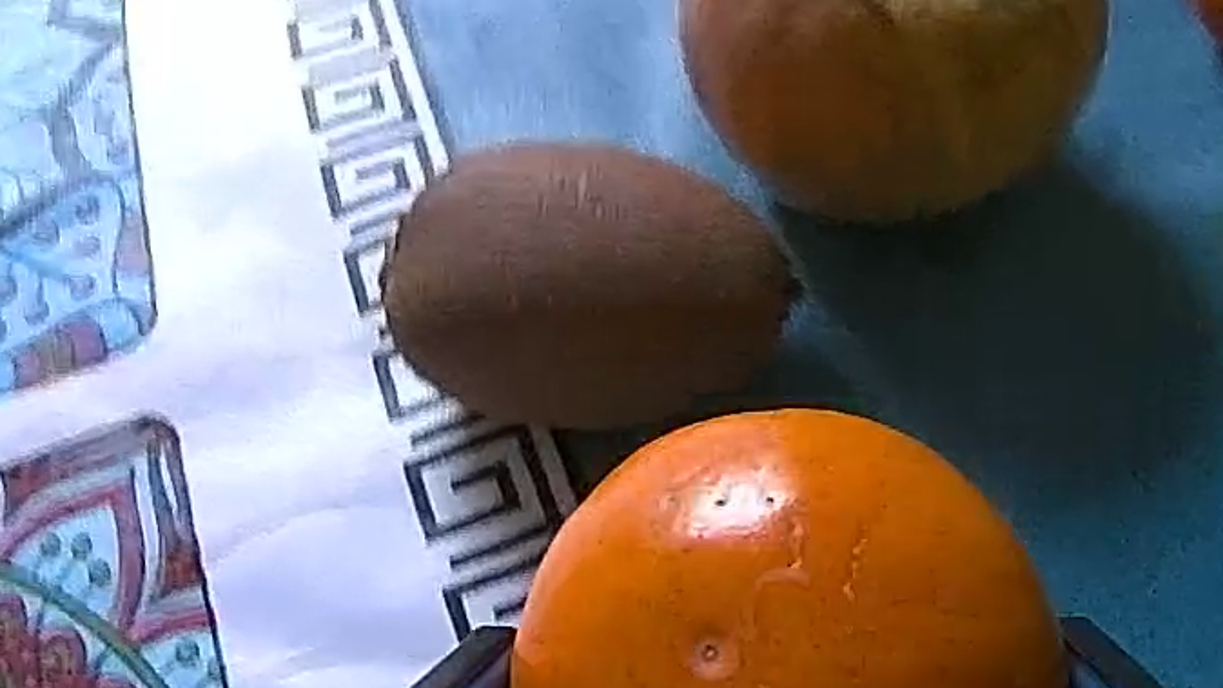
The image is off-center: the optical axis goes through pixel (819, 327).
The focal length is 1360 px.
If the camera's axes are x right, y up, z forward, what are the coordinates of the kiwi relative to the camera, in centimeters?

(-3.1, 0.9, 20.2)

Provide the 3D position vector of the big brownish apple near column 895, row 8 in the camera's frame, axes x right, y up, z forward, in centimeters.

(1.6, 5.1, 20.0)

